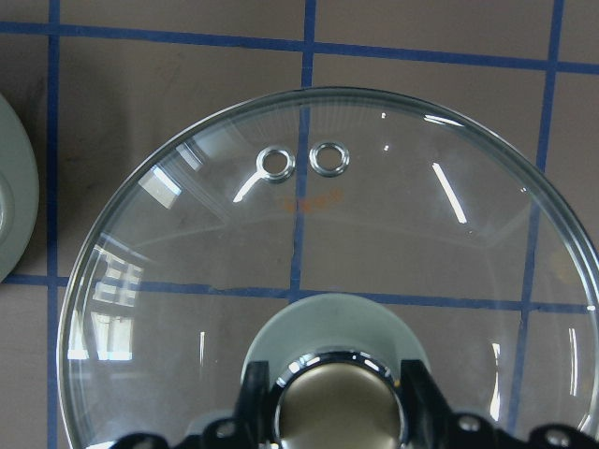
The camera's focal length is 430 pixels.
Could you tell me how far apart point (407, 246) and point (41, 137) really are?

Approximately 35.7 centimeters.

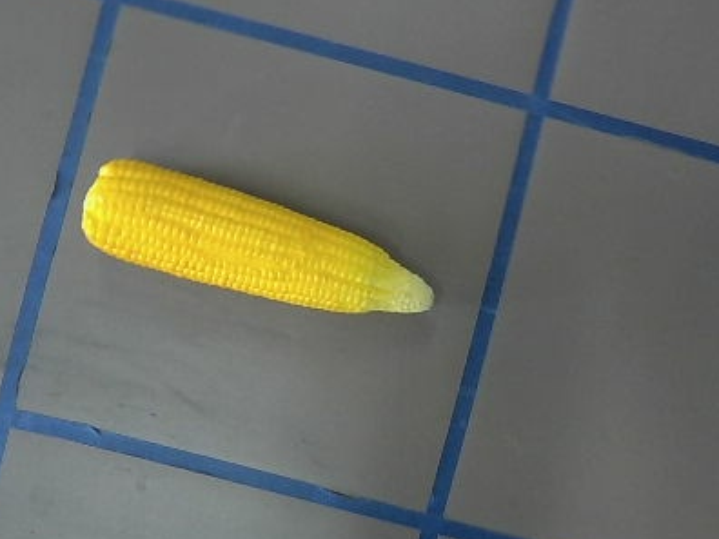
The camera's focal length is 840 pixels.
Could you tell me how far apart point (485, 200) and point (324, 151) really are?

Approximately 9.3 centimeters.

